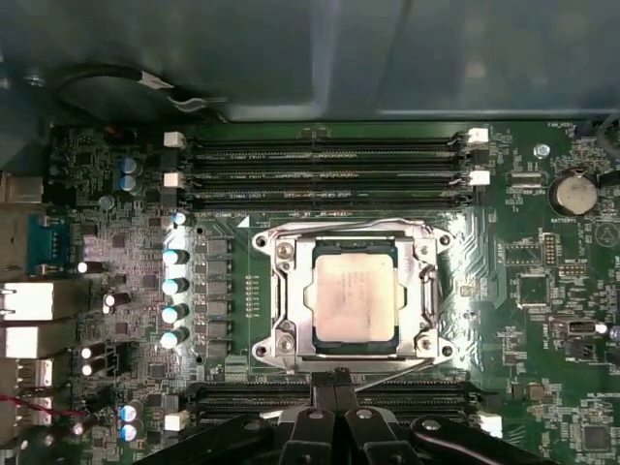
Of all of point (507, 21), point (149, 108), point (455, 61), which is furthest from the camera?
point (149, 108)

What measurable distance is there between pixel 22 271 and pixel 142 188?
6.8cm

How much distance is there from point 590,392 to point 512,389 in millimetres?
40

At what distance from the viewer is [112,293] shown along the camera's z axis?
7.47 inches

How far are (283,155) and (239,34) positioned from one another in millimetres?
74

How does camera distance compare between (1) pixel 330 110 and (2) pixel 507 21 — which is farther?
(1) pixel 330 110

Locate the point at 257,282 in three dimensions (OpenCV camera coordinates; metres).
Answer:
(-0.026, 0.023, 0.197)

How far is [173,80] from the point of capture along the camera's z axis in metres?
0.163

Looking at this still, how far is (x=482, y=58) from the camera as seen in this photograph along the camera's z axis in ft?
0.468

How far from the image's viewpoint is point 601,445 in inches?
7.51

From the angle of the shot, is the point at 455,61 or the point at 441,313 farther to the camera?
the point at 441,313

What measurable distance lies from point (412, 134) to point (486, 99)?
37mm

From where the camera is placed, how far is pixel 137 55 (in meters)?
0.142

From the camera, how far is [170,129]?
0.202 metres

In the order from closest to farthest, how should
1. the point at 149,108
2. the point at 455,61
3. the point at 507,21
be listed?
the point at 507,21 < the point at 455,61 < the point at 149,108

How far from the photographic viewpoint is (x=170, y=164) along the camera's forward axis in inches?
7.29

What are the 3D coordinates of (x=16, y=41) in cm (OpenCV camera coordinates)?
(-9.7, -6.5, 12.7)

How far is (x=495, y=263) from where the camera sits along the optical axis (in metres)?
0.196

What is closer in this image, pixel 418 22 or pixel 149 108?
pixel 418 22

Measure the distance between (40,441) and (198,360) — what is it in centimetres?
8.2

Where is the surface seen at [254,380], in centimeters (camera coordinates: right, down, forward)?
(-2.7, 7.3, 19.5)

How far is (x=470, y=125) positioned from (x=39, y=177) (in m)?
0.212

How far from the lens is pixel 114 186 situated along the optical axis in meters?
0.201
